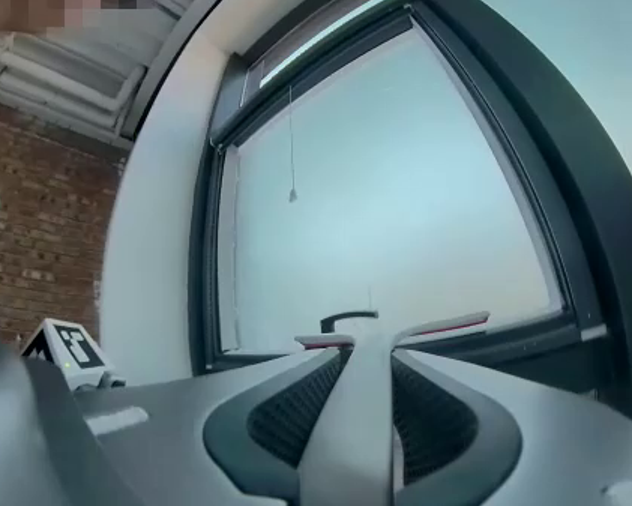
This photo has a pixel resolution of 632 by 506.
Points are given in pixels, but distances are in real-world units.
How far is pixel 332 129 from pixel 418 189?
0.32 metres

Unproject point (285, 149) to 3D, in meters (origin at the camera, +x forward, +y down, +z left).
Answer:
(0.687, -0.322, 0.103)

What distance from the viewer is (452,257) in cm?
32.4

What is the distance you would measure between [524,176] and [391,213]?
0.796 ft

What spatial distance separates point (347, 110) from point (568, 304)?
632 mm

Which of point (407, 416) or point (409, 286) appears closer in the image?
point (407, 416)

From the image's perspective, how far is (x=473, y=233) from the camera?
306 mm

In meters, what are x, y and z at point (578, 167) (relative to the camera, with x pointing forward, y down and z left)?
(0.135, -0.096, -0.282)

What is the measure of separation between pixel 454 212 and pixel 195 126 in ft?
3.36

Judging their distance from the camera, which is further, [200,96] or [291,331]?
[200,96]

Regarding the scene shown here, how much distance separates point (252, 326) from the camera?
63.5cm

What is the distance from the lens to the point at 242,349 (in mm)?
655

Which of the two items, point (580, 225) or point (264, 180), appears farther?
point (264, 180)

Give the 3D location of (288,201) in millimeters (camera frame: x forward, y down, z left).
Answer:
(622, -138, 76)

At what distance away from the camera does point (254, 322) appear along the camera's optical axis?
2.082 feet

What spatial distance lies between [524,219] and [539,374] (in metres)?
0.23

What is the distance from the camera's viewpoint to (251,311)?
0.65m

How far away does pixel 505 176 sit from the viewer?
27.5 cm

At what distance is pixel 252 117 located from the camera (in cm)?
71.5

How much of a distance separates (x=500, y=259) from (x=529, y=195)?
0.352 feet

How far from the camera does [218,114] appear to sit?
2.985 ft

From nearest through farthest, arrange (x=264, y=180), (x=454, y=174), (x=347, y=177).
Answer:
1. (x=454, y=174)
2. (x=347, y=177)
3. (x=264, y=180)

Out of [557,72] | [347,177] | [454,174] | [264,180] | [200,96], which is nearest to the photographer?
[557,72]
